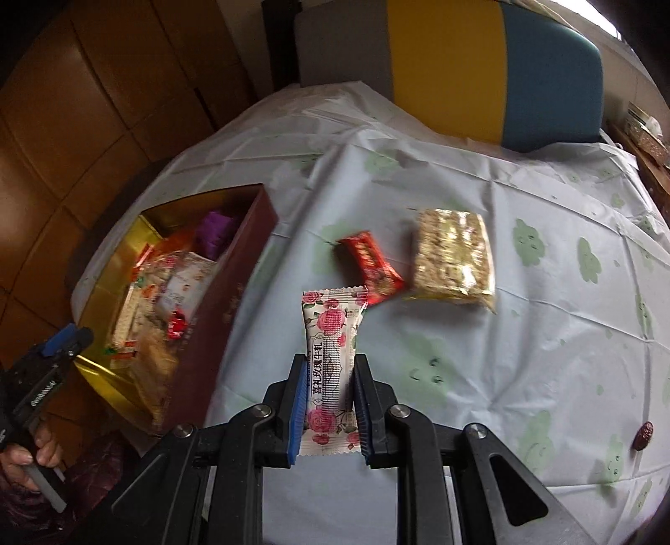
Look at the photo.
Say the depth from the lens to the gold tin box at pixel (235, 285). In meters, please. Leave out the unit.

0.227

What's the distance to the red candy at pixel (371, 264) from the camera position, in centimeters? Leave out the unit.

22.0

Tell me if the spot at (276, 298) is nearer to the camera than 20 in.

yes

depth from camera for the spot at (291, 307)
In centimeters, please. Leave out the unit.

22.9

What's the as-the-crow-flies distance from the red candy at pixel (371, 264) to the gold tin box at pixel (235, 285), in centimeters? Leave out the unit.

12.4

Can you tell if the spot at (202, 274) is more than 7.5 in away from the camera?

yes

